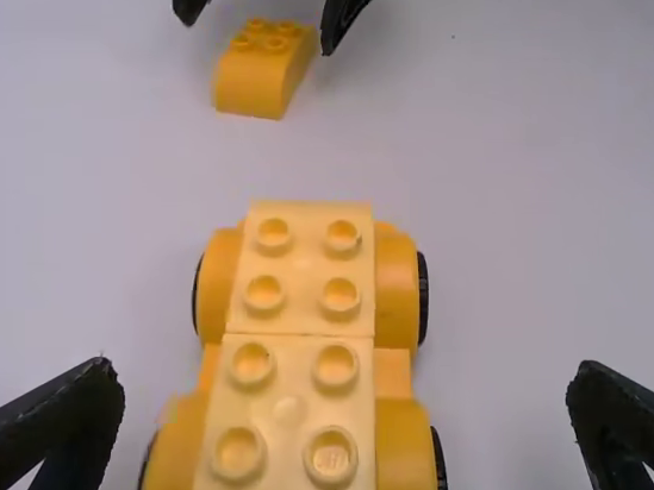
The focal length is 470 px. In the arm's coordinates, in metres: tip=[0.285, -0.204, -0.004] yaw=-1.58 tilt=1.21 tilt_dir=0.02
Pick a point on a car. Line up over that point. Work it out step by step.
Car: at (300, 334)
Spot straight below the gripper: (342, 387)
Offset right in the image ≈ -0.008 m
Offset up in the image ≈ 0.009 m
Image right, in the arm's axes = (cos(yaw), sin(yaw)) = (cos(-1.58), sin(-1.58)) = (-0.009, -1.000)
Image up, in the arm's axes = (-sin(yaw), cos(yaw)) = (1.000, -0.009)
Move = offset right × image right + offset up × image up = -0.008 × (-0.009, -1.000) + 0.009 × (1.000, -0.009) = (0.009, 0.008) m
Target = tip + move = (0.285, -0.204) + (0.009, 0.008) = (0.294, -0.196) m
Length of the move = √(0.009² + 0.008²) = 0.012 m
Already lined up (within 0.02 m)? 0.012 < 0.02, so yes
